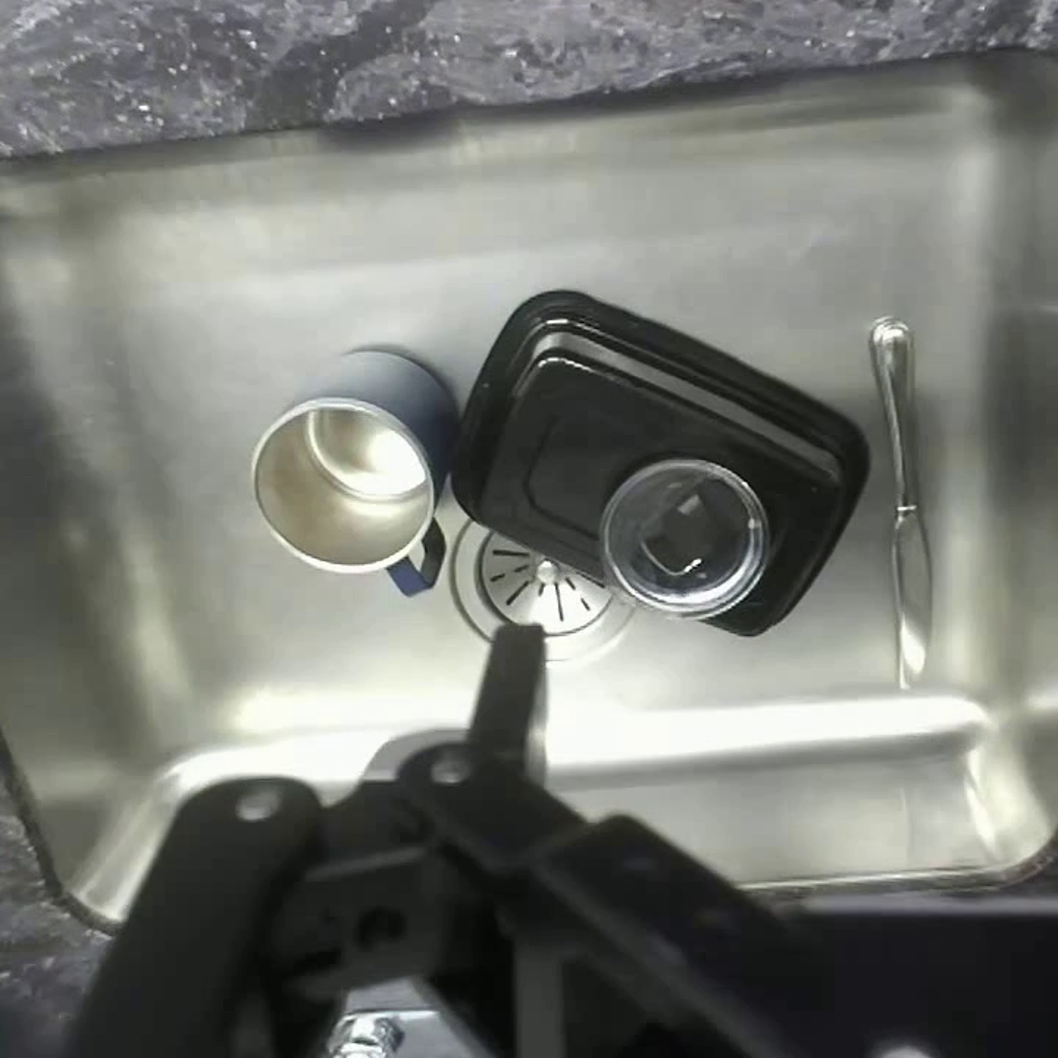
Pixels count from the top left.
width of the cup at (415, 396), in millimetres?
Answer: The cup at (415, 396): about 96 mm.
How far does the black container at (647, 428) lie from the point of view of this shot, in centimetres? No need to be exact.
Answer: That's 55 cm.
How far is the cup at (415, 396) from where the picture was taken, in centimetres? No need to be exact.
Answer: About 54 cm.
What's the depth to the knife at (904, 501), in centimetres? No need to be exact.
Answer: Close to 62 cm.
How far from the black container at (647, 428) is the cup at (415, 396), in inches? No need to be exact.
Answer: I'd say 5 in.
